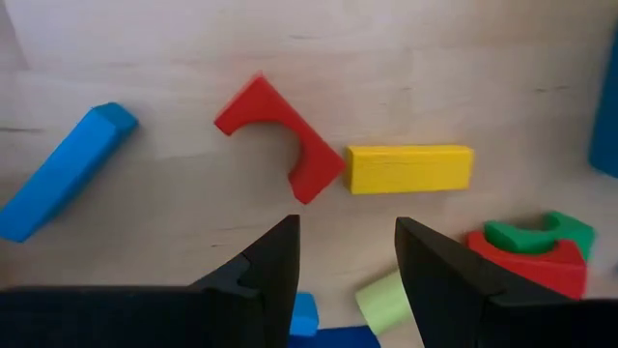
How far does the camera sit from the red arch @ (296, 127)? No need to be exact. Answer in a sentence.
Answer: From the lens, the red arch @ (296, 127) is about 0.14 metres away.
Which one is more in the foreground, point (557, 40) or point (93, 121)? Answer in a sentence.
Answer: Checking point (557, 40) against point (93, 121), the one with less depth is point (93, 121).
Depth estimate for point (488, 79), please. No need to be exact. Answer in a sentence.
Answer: The camera's distance to point (488, 79) comes out to 0.18 metres.
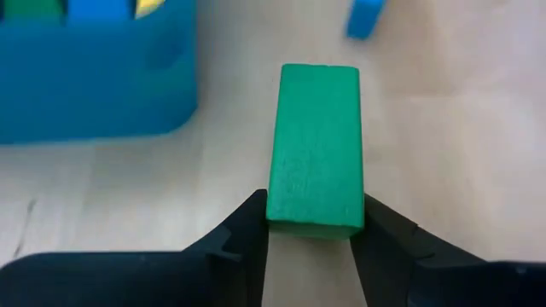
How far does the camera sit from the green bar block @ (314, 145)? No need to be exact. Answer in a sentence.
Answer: From the lens, the green bar block @ (314, 145) is about 0.09 metres away.
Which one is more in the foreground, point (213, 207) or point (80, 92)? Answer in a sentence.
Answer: Checking point (213, 207) against point (80, 92), the one with less depth is point (80, 92).
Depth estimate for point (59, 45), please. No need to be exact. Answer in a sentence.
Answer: The camera's distance to point (59, 45) comes out to 0.07 metres.
